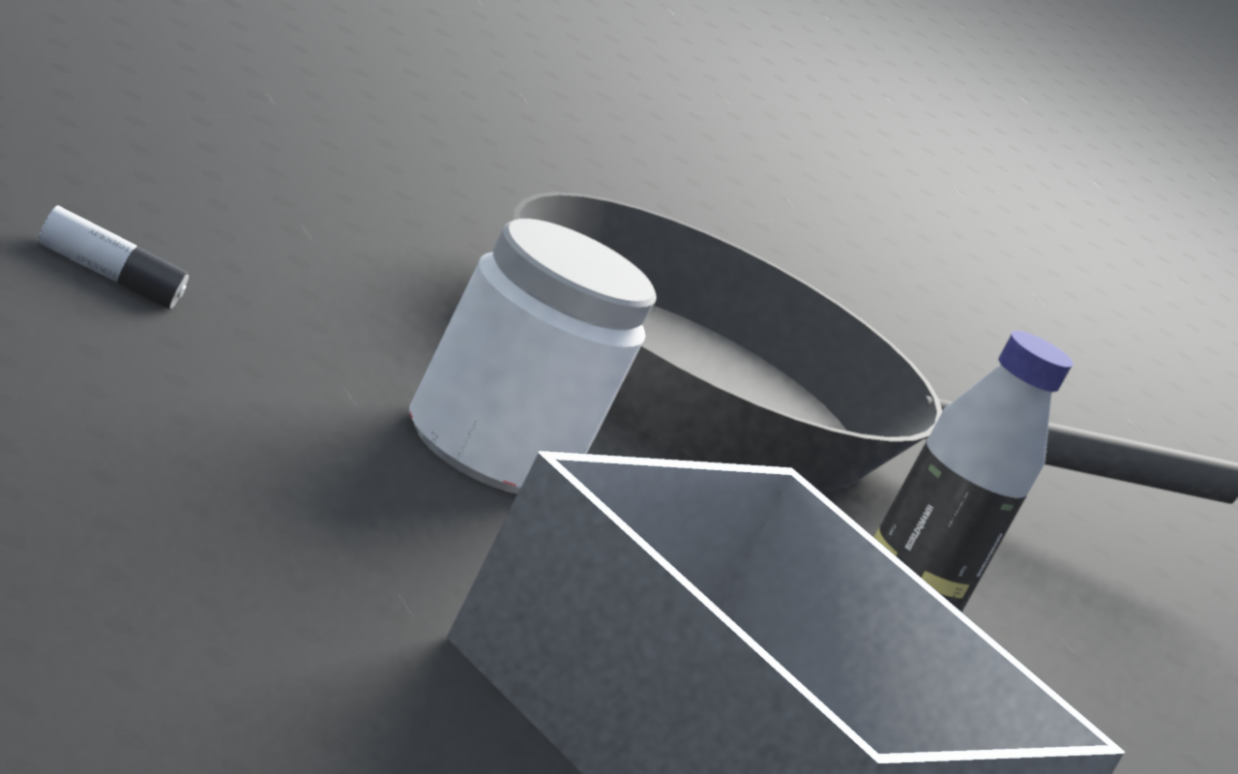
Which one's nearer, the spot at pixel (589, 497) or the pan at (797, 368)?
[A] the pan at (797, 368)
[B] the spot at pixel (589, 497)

[B]

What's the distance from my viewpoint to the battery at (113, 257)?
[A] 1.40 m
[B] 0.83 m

[A]

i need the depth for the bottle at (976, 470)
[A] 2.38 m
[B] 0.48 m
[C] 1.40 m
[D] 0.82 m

[C]

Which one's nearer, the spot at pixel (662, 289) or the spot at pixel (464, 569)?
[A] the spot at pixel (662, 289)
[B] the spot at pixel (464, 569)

[B]

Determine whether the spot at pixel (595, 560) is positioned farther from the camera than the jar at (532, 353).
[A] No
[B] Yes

[A]

